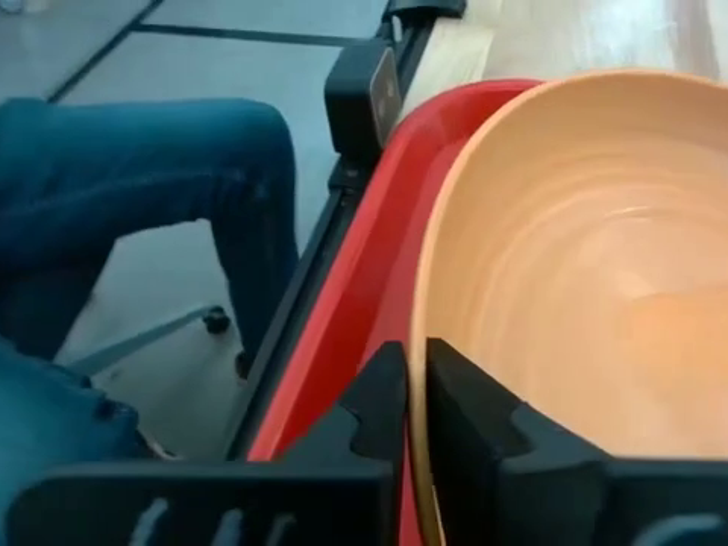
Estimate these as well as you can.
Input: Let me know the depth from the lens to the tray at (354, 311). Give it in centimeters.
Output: 20.8 centimeters.
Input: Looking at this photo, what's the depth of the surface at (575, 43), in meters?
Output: 0.331 meters.
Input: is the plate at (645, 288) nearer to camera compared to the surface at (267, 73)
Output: Yes.
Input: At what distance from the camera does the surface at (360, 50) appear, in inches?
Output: 10.0 inches.
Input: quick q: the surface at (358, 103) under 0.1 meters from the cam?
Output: No.
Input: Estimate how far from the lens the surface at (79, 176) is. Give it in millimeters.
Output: 528 millimeters.
